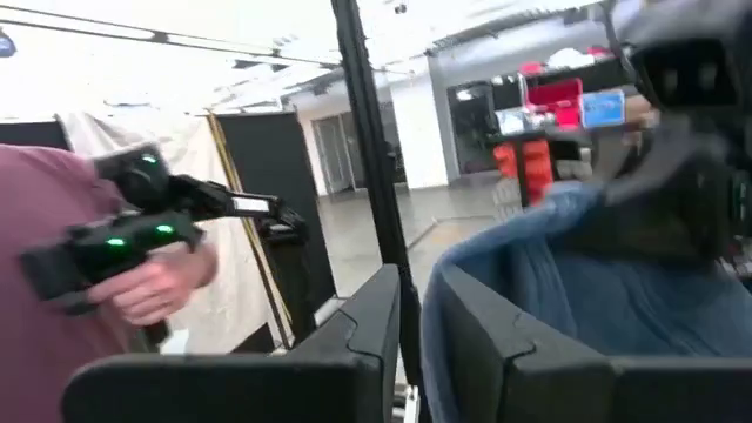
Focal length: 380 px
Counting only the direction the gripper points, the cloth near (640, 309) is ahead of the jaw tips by 5 centimeters.
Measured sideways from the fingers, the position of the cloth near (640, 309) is 11 centimeters right.
